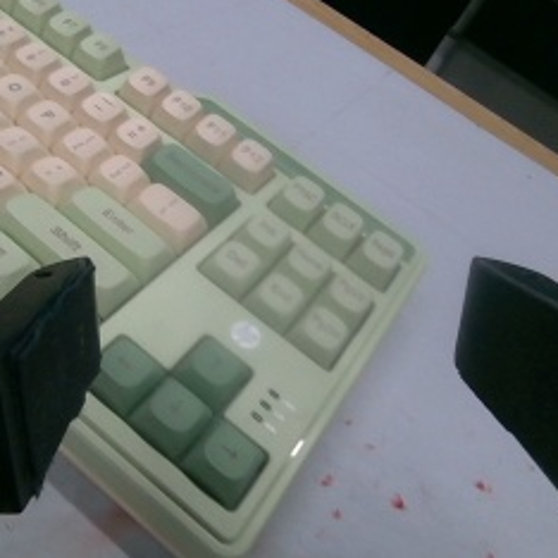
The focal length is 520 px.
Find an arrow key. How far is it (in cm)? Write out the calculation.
Location: (180, 406)
Edge pixels: (151, 441), (192, 394)
Size in pixels = √((192 - 151)² + (441 - 394)²) = 62 px
True size ≈ 1.7 cm
Distance = focal length · true size / size in pixels = 520 · 1.7 / 62 = 14.3 cm
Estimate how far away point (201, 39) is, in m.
0.340
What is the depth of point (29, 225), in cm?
16.3
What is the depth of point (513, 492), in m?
0.199
